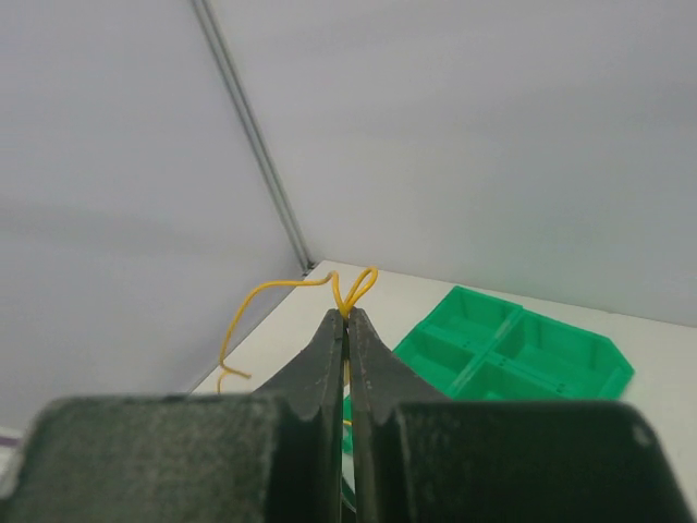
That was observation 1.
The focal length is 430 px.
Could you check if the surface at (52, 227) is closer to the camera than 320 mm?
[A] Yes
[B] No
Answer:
B
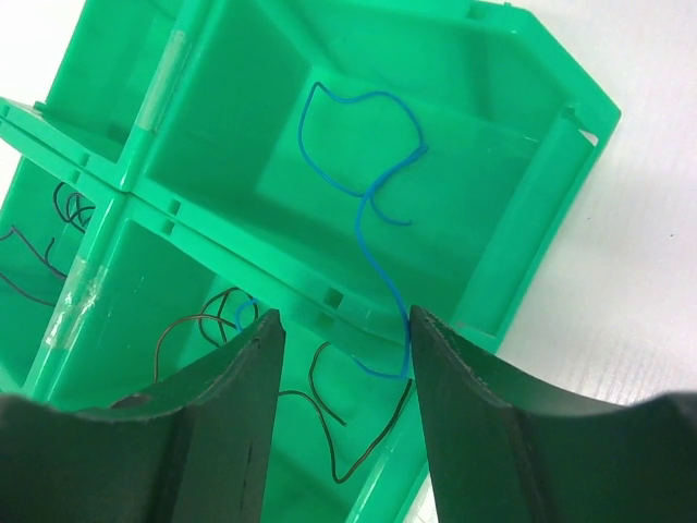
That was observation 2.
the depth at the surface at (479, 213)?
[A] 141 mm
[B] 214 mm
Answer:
B
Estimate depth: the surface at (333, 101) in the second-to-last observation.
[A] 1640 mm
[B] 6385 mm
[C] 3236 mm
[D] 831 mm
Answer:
D
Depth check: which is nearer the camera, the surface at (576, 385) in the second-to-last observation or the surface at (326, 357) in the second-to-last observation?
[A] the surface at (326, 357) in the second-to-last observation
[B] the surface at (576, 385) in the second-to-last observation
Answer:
A
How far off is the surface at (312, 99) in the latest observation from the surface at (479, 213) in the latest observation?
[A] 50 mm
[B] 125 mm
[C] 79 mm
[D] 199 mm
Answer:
B
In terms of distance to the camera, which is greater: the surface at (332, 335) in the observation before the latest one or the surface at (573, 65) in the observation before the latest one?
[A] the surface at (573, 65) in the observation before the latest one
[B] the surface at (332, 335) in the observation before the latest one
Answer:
A
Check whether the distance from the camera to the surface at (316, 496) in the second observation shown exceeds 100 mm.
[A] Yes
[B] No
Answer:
A
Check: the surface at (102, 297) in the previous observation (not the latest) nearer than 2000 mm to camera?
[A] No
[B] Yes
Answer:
B
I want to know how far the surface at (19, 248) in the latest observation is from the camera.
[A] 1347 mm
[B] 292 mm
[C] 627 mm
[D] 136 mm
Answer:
B
